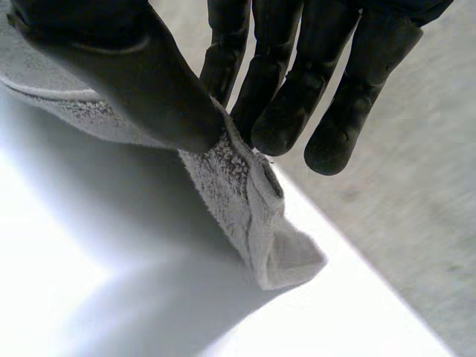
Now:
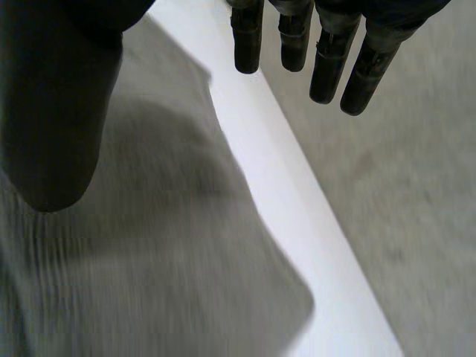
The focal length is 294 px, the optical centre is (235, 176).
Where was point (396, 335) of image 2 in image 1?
[375, 268]
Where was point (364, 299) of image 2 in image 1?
[329, 244]
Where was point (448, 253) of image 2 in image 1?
[391, 176]
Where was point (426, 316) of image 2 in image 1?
[393, 241]
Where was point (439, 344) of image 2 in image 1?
[411, 262]
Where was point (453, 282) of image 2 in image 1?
[404, 201]
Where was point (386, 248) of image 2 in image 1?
[340, 191]
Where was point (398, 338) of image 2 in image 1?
[377, 270]
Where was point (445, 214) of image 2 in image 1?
[376, 142]
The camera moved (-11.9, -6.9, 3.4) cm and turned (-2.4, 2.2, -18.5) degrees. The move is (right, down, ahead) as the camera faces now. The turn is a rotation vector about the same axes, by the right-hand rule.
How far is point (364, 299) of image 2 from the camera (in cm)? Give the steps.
In image 1: (329, 244)
Lens distortion: small
Corrected for the turn = (329, 244) rotated by (2.4, -2.2, 18.5) degrees = (292, 255)
Shift in x = 292 − 364 = -72 px
Pixels from centre = 292 − 235 = 57 px
Depth = (focal length × move right − pixels from centre × move ahead) / shift = (294 × (-11.9) − 57 × 3.4) / (-72) = (-3498.6 − 193.8) / (-72) = -3692.4 / (-72) = 51.3 cm
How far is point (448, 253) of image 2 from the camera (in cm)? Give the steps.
In image 1: (391, 176)
Lens distortion: small
Corrected for the turn = (391, 176) rotated by (2.4, -2.2, 18.5) degrees = (371, 211)
Shift in x = 371 − 448 = -77 px
Pixels from centre = 371 − 235 = 136 px
Depth = (focal length × move right − pixels from centre × move ahead) / shift = (294 × (-11.9) − 136 × 3.4) / (-77) = (-3498.6 − 462.4) / (-77) = -3961 / (-77) = 51.4 cm
